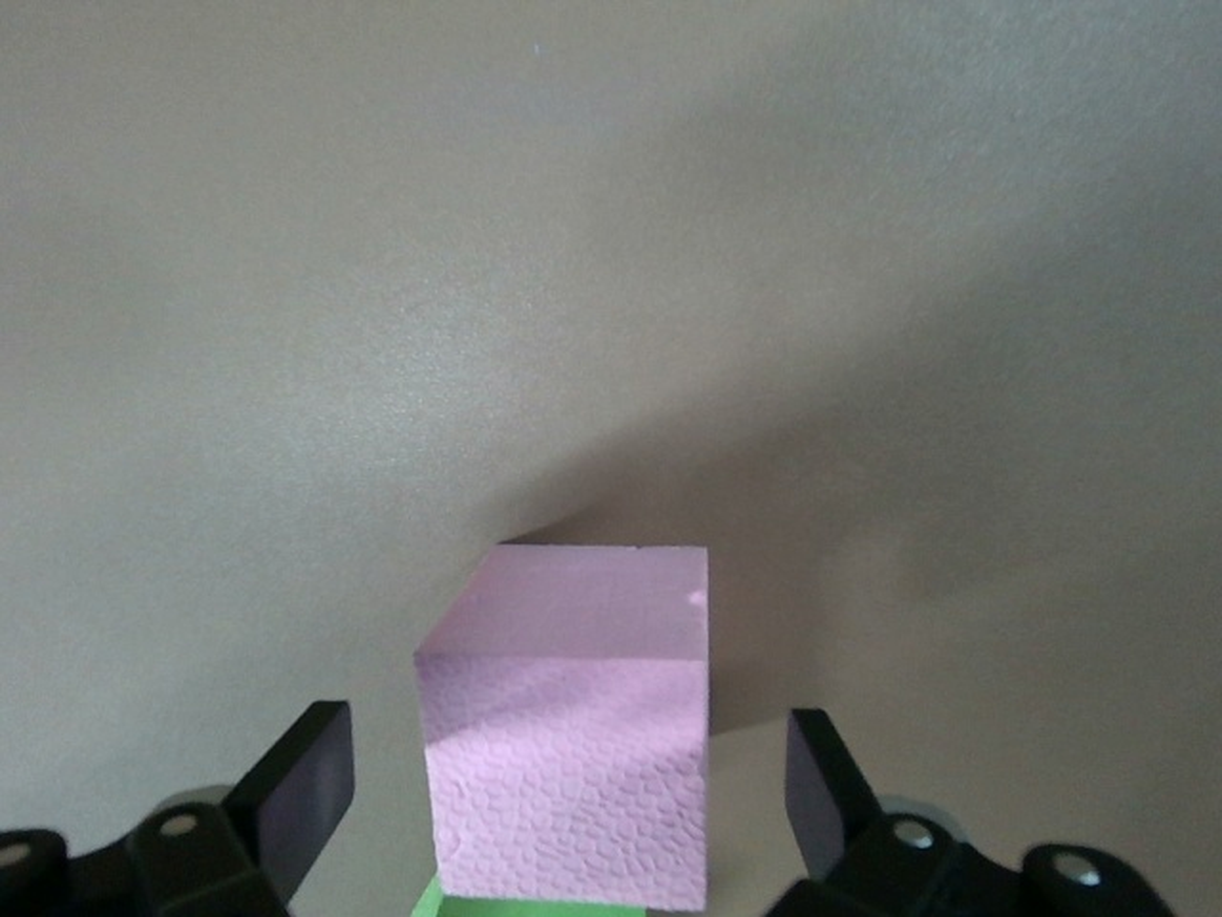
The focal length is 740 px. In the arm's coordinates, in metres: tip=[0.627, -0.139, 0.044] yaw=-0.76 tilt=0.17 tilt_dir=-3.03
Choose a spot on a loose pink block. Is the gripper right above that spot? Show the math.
Loose pink block: at (566, 744)
Spot straight below the gripper: (570, 746)
Error right in the image: about 0.002 m
Error up in the image: about 0.008 m
Image right, in the arm's axes = (cos(yaw), sin(yaw)) = (cos(-0.76), sin(-0.76)) = (0.725, -0.689)
Image up, in the arm's axes = (-sin(yaw), cos(yaw)) = (0.689, 0.725)
Move = error right * image right + error up * image up = 0.002 * (0.725, -0.689) + 0.008 * (0.689, 0.725) = (0.007, 0.004) m
Goal = tip + move = (0.627, -0.139) + (0.007, 0.004) = (0.634, -0.135) m
Length of the move = sqrt(0.007^2 + 0.004^2) = 0.008 m
Lined up (within 0.02 m)? 0.008 < 0.02, so yes
